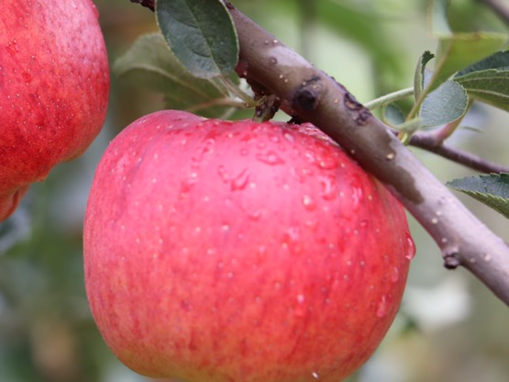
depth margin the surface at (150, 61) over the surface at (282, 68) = 3.2 inches
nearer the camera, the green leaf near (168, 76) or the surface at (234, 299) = the surface at (234, 299)
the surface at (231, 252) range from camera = 11.1 inches
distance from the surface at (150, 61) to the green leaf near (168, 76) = 0.3 inches
